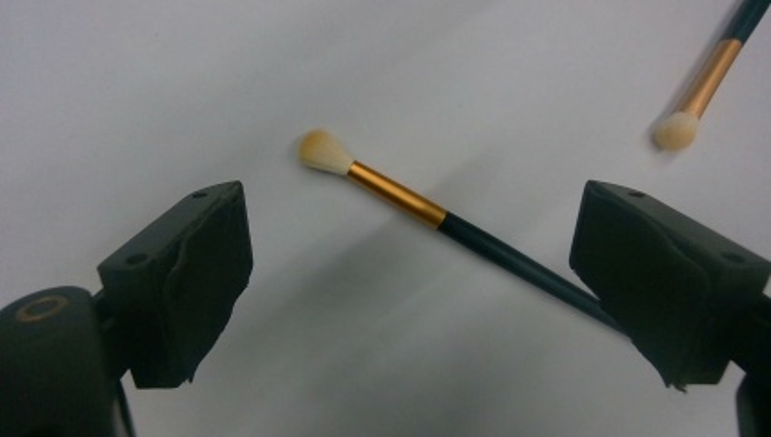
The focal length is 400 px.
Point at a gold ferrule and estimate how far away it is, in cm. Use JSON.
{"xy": [397, 195], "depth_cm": 13.4}
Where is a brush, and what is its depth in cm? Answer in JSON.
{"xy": [324, 155], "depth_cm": 13.1}
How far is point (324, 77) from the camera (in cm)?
14.0
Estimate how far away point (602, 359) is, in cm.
14.4
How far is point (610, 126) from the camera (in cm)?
14.8
